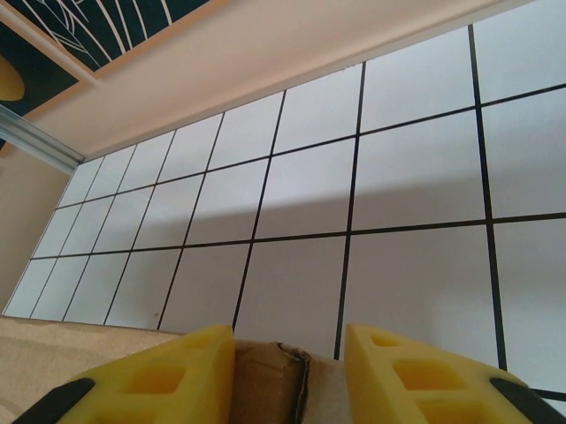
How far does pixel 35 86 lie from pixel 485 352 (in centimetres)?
69.8

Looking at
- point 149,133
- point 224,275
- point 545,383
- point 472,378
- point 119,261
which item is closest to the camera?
point 472,378

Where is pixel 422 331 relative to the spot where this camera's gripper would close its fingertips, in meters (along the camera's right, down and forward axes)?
(0.087, 0.039, 0.128)

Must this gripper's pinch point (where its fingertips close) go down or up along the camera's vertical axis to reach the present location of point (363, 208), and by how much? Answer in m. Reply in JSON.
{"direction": "up", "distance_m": 0.040}

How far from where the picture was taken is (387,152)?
29.8cm

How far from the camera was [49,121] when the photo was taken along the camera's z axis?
2.117ft

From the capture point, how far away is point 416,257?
24.4 centimetres

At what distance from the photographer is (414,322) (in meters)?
0.226

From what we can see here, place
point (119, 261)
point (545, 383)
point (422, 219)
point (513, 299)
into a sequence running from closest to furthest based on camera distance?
1. point (545, 383)
2. point (513, 299)
3. point (422, 219)
4. point (119, 261)

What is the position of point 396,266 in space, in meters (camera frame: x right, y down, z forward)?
(0.081, 0.036, 0.249)

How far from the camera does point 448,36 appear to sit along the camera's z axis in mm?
318

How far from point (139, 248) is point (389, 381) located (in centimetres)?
42.6

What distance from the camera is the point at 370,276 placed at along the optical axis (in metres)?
0.256

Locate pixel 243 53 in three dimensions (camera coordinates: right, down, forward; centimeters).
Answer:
(-4.8, -20.1, 43.1)

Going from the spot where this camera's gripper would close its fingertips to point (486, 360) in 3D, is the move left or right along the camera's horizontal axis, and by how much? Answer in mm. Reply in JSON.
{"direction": "right", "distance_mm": 113}

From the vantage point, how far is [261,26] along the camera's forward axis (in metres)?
0.395

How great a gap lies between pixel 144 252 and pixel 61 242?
0.803 feet

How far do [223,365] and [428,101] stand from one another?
29.2 cm

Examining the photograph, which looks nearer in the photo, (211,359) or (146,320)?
(211,359)

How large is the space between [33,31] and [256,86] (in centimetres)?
30.7

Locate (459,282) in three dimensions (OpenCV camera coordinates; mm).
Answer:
(113, 43, 222)

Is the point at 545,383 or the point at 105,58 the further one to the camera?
the point at 105,58

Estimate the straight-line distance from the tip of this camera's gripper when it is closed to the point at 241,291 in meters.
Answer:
0.229

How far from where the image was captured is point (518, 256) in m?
0.210

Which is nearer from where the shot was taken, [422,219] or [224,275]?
[422,219]

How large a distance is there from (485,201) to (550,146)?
54 millimetres

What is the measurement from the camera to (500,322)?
20.0cm
